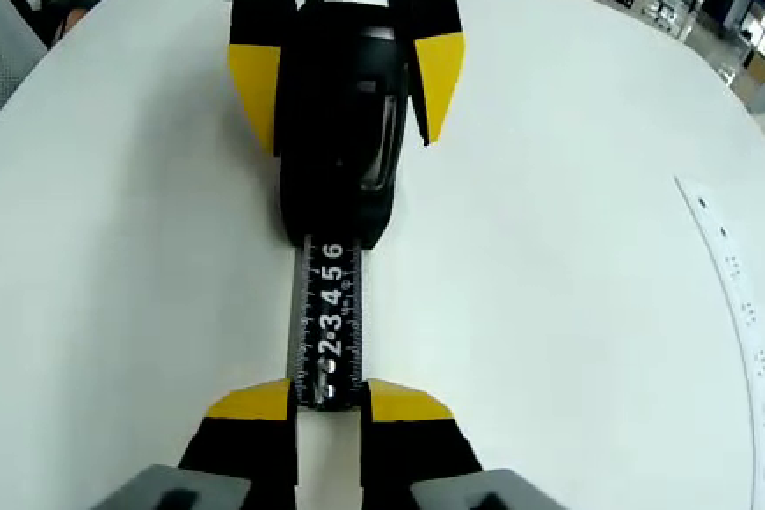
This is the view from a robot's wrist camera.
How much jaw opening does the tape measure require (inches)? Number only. 0.9
